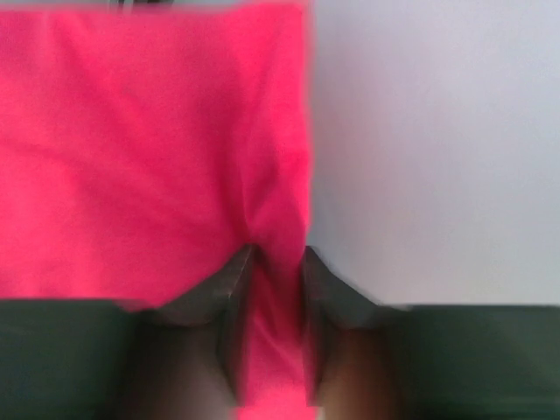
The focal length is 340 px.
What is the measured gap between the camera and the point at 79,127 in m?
0.17

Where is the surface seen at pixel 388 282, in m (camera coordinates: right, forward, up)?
(0.054, 0.172, -0.036)

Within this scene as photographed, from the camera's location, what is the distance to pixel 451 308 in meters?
0.04

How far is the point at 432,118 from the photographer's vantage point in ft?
0.49

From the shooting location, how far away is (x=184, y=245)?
0.17m

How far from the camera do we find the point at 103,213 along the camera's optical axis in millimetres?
167

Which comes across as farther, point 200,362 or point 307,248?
point 307,248

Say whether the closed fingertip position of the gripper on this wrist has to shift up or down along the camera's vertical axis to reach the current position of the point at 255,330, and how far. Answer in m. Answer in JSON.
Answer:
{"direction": "down", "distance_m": 0.037}

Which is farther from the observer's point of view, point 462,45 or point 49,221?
point 49,221

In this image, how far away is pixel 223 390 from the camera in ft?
0.24

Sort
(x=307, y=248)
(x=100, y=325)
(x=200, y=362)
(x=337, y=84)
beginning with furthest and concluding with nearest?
(x=337, y=84), (x=307, y=248), (x=200, y=362), (x=100, y=325)

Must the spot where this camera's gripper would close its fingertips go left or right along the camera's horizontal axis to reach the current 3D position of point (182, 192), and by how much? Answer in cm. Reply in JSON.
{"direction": "left", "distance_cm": 4.6}

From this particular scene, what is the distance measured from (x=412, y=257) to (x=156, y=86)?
0.486 feet

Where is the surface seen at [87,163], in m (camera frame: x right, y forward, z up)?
(-0.095, 0.166, 0.023)

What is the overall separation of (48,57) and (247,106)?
0.328ft

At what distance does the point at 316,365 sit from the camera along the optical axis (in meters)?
0.08

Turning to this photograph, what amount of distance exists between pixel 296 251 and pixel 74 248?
0.359 feet

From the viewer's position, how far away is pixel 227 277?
0.10 meters

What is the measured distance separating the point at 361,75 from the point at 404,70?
0.060 ft

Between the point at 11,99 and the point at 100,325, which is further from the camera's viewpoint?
the point at 11,99

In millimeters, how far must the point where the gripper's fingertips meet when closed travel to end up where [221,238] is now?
35

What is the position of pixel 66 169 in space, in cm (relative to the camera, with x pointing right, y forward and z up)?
(-10.5, 16.7, 2.0)

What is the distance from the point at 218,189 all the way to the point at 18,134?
0.333 feet

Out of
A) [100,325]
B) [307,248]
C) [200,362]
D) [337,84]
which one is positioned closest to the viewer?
[100,325]

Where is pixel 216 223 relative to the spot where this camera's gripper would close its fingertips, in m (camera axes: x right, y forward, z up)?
(-0.029, 0.021, 0.011)

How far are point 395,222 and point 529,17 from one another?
100 millimetres

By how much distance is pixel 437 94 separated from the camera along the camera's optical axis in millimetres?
148
